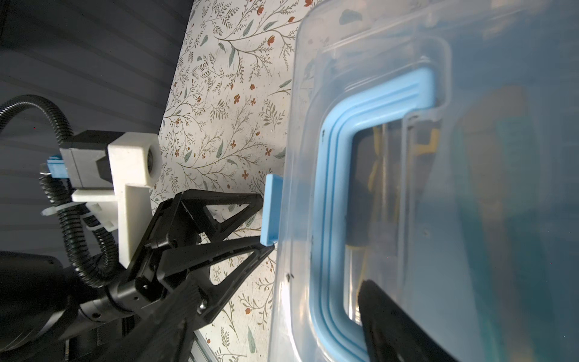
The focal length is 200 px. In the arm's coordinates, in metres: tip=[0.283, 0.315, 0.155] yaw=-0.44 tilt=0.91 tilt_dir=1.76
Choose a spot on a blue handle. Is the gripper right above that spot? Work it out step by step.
Blue handle: at (332, 188)
Spot straight below the gripper: (304, 280)
Gap right in the picture ≈ 0.023 m
Gap up in the picture ≈ 0.046 m
Picture right, in the arm's axes = (cos(yaw), sin(yaw)) = (cos(-0.44), sin(-0.44)) = (0.905, -0.426)
Picture up, in the arm's axes = (-sin(yaw), cos(yaw)) = (0.426, 0.905)
Move = gap right × picture right + gap up × picture up = 0.023 × (0.905, -0.426) + 0.046 × (0.426, 0.905) = (0.040, 0.032) m
New position = tip + move = (0.283, 0.315) + (0.040, 0.032) = (0.323, 0.347) m
Length of the move = √(0.040² + 0.032²) = 0.051 m
Lined up (within 0.02 m)? 0.051 ≥ 0.02, so no
